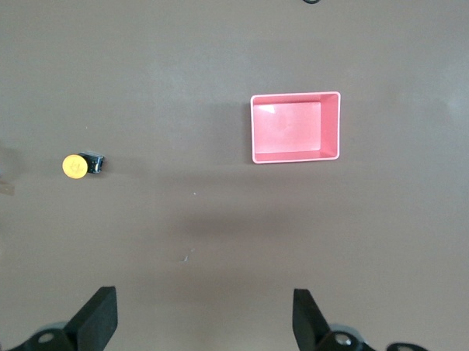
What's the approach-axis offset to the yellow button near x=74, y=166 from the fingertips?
About 0.331 m
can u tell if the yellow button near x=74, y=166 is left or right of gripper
Left
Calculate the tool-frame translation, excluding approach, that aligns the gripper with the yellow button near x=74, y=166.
Left: 0.234 m and up: 0.056 m
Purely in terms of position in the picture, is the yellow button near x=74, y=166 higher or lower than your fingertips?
Higher
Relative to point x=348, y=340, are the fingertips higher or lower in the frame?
Higher
